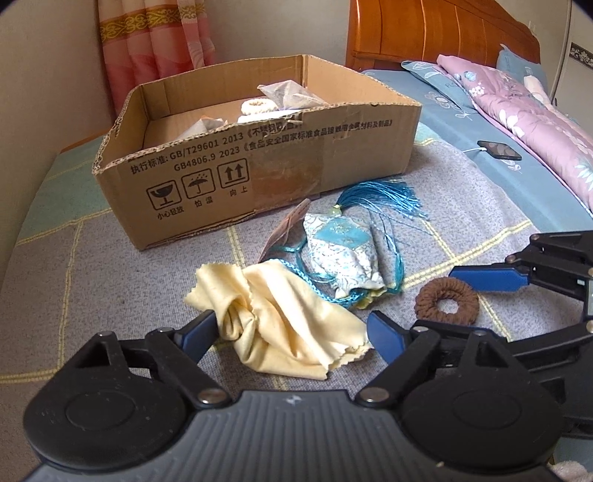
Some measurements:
Question: the camera and point x=383, y=331 less than 18 cm apart? Yes or no?
Answer: yes

Question: Which is farther from the spot the photo was taken from, point x=354, y=257 or point x=302, y=177?
Answer: point x=302, y=177

Question: Please identify which of point x=382, y=275 and point x=143, y=166 is nearest the camera.
Answer: point x=143, y=166

Question: Report the depth value at point x=164, y=91. (in centimeters) Round it.
Answer: 30 cm

Question: Could you estimate how far point x=201, y=213 is from the camera (centimeters)? Round it.
Answer: 19 cm

Question: Estimate the distance that separates point x=382, y=275 and point x=164, y=91. (in centimeters) Round it.
Answer: 35 cm

Question: What's the distance between point x=354, y=257 and point x=302, y=177 (centimeters)? Round it.
Answer: 8 cm

Question: For the log: distance between point x=143, y=166 and point x=383, y=331 (centimeters)? Round it.
Answer: 16 cm

